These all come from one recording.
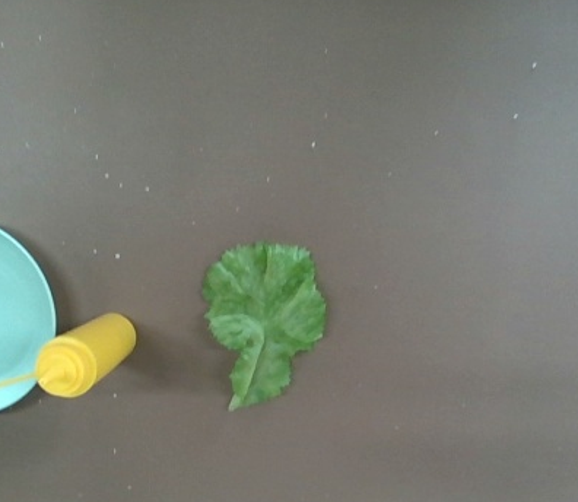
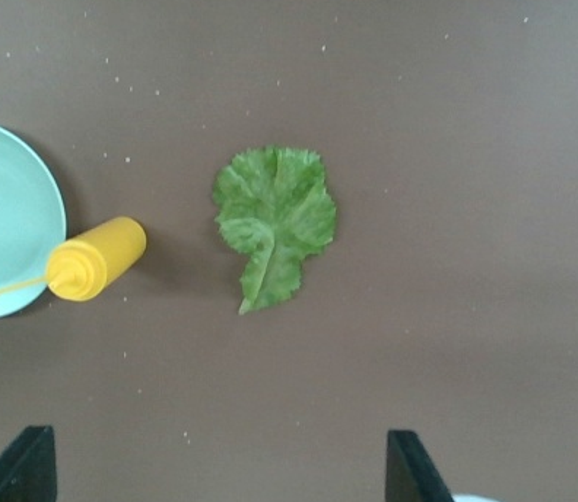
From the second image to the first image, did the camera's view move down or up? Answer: up
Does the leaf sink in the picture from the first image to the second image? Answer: no
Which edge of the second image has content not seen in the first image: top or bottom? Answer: bottom
